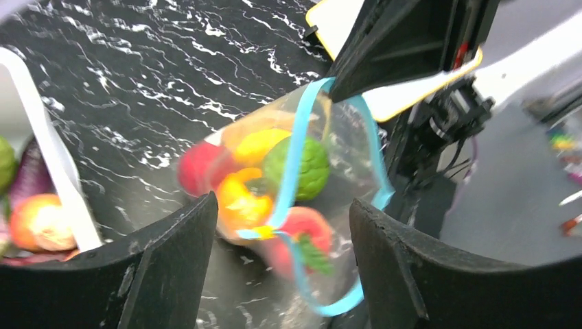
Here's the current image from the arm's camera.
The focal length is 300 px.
the surface at x=182, y=73 range from camera	53.6 centimetres
the surface at x=506, y=98 range from camera	42.2 centimetres
the surface at x=443, y=105 range from camera	47.3 centimetres
the surface at x=352, y=40 range from camera	19.8 centimetres
the surface at x=108, y=99 range from camera	48.2 centimetres
